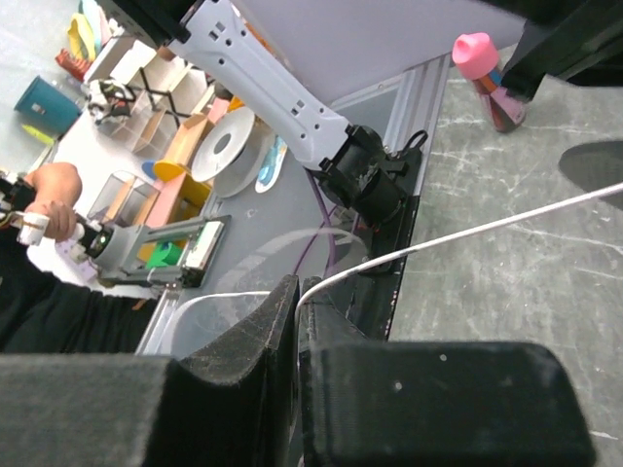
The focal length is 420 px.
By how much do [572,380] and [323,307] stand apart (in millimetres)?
335

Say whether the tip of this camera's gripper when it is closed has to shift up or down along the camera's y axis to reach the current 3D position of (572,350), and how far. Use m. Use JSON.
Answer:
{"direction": "down", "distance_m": 0.082}

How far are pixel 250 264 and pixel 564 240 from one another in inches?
19.26

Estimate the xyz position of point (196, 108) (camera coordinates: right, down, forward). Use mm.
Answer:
(-788, -855, 2891)

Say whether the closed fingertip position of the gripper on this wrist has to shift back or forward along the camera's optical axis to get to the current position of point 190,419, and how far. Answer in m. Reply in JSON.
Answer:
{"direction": "back", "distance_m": 0.109}

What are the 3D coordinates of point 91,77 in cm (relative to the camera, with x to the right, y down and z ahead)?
(-44.3, -31.4, 84.8)

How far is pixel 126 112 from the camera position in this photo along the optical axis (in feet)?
8.20

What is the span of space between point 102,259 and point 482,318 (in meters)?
0.92

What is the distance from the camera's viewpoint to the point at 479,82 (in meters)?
0.47

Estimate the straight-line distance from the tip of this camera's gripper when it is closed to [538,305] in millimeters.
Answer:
330

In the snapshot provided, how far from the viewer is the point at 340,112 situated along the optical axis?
81.2cm

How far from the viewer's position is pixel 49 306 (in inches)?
41.91

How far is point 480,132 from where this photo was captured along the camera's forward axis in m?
0.55

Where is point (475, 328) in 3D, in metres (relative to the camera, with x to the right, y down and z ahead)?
(0.165, 0.095, 0.421)

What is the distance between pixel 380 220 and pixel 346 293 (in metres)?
0.11

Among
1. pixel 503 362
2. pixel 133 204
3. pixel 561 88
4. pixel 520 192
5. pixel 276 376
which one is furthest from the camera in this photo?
pixel 133 204

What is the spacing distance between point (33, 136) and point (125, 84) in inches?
24.73

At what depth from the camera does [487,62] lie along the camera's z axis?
0.45 metres

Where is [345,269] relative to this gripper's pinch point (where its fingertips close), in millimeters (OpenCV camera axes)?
(50, 31, 432)

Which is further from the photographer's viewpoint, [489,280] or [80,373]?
[489,280]

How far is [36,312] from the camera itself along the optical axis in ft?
3.42

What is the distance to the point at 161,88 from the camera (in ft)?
9.00

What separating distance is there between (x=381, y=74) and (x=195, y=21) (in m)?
0.46

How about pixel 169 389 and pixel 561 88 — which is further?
pixel 561 88

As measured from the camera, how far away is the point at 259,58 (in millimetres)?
421

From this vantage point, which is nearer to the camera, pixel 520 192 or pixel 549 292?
pixel 549 292

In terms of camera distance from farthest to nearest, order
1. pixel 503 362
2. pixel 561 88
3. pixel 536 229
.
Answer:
pixel 561 88 > pixel 536 229 > pixel 503 362
